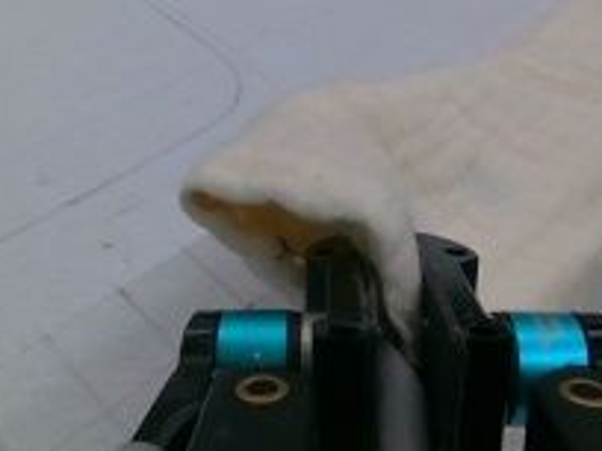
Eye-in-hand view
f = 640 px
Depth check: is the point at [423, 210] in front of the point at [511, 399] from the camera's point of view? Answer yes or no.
no
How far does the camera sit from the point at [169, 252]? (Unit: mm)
164 millimeters
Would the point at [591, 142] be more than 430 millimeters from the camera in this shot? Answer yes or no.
no
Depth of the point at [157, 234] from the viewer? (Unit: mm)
168 millimeters
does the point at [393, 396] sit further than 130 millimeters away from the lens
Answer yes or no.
no
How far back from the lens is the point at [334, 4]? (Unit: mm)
256 millimeters
